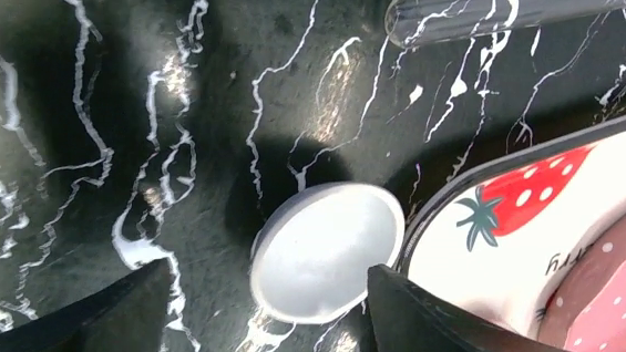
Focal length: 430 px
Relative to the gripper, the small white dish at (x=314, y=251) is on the right.
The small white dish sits 18.0 cm from the camera.
